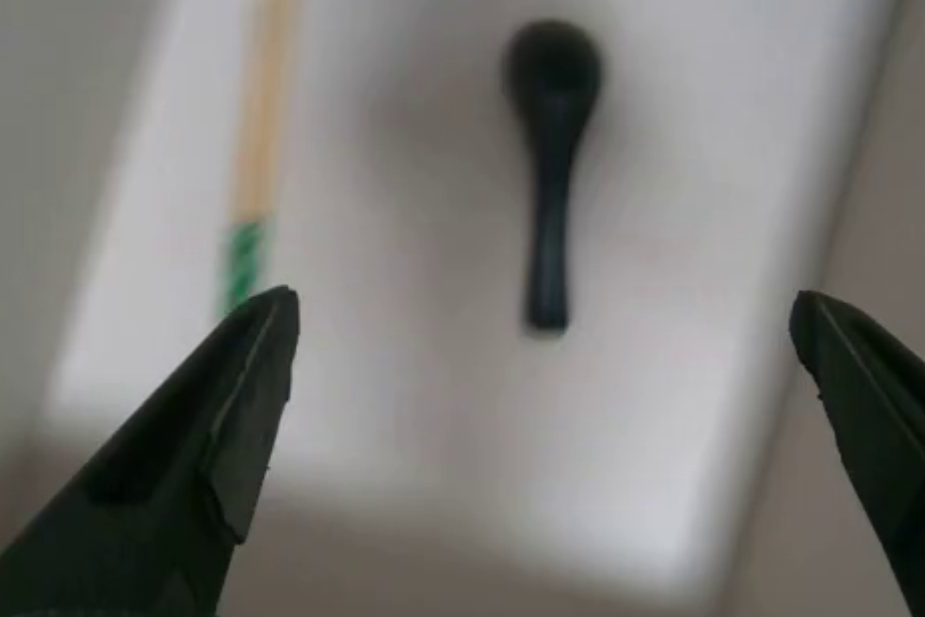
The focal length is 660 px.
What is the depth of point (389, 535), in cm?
32.0
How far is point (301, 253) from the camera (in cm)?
30.5
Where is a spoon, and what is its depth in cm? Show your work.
Location: (549, 169)
Opposite edges: (553, 21), (553, 331)
Size in pixels = 331 - 21 = 310 px
Actual size ~ 14.0 cm
Distance = focal length * actual size / size in pixels = 660 * 14.0 / 310 = 29.8 cm
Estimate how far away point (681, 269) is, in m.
0.317
